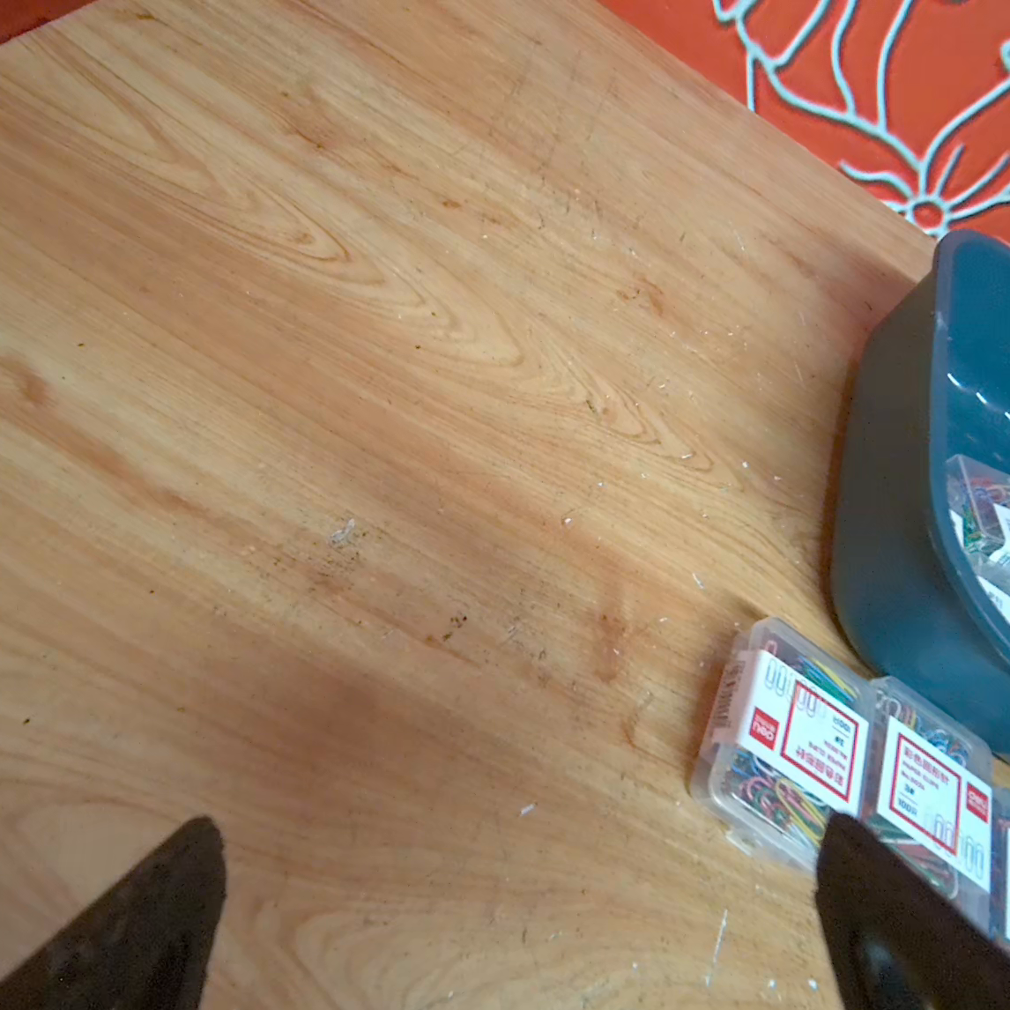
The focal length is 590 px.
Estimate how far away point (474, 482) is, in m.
0.231
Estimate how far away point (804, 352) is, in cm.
34.1
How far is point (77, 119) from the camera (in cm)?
24.0
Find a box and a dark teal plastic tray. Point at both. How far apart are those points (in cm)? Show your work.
Box: at (783, 761), depth ≈ 19.7 cm
Dark teal plastic tray: at (999, 372), depth ≈ 35.4 cm
Difference across the image ≈ 25.3 cm
Depth difference = 35.4 − 19.7 = 15.7 cm
Distance = √(difference across the image² + depth difference²) = √(25.3² + 15.7²) = 29.8 cm
